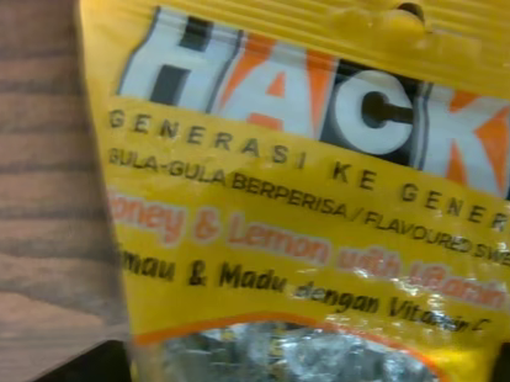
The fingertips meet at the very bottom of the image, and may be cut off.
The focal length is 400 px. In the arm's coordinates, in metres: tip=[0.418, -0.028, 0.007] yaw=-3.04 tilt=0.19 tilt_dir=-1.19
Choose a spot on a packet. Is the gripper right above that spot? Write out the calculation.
Packet: pixel (368, 153)
Where the gripper would land: (303, 363)
Error right in the picture: about 0.013 m
Error up in the picture: about 0.050 m
Picture right, in the arm's axes = (cos(yaw), sin(yaw)) = (cos(-3.04), sin(-3.04)) = (-0.995, -0.101)
Picture up, in the arm's axes = (-sin(yaw), cos(yaw)) = (0.101, -0.995)
Move = error right * picture right + error up * picture up = 0.013 * (-0.995, -0.101) + 0.050 * (0.101, -0.995) = (-0.008, -0.051) m
Goal = tip + move = (0.418, -0.028) + (-0.008, -0.051) = (0.410, -0.079) m
Distance to move = sqrt((-0.008)^2 + (-0.051)^2) = 0.052 m
Lined up (within 0.02 m)? 0.052 >= 0.02, so no
